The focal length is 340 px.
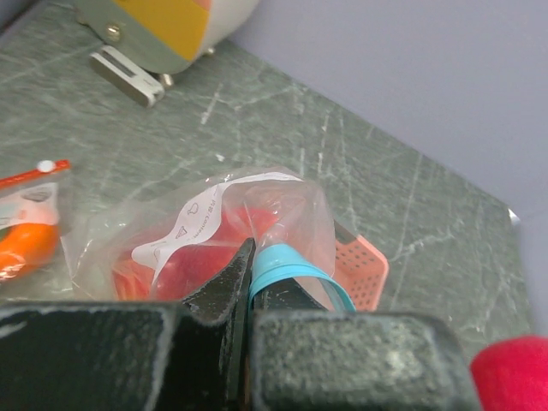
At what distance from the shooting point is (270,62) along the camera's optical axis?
0.68m

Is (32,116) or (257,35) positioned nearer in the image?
(32,116)

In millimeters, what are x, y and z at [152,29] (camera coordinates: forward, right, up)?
(442, -160, 237)

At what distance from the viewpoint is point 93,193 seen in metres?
0.42

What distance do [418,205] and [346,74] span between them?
31.5 centimetres

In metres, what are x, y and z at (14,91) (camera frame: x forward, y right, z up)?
(0.426, -0.333, 0.150)

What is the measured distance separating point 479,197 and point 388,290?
0.46 m

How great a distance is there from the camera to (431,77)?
0.64 m

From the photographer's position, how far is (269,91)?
650mm

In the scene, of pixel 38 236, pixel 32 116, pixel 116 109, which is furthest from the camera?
pixel 116 109

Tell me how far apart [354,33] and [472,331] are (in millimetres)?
603

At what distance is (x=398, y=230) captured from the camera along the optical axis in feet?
2.17

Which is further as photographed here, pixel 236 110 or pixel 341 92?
pixel 341 92

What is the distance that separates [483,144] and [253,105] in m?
0.53

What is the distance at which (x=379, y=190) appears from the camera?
68.3 cm

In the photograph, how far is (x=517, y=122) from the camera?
68.0cm

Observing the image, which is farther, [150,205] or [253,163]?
[253,163]

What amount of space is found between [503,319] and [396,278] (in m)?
0.30

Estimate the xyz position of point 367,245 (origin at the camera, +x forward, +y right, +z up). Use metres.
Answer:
(0.488, 0.138, -0.055)

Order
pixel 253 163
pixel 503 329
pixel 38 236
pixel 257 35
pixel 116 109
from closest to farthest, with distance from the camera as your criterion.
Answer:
pixel 38 236 < pixel 116 109 < pixel 253 163 < pixel 257 35 < pixel 503 329

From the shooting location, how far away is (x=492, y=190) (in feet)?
2.86

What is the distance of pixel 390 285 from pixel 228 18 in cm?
50.0

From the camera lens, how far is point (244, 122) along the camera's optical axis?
58.7cm
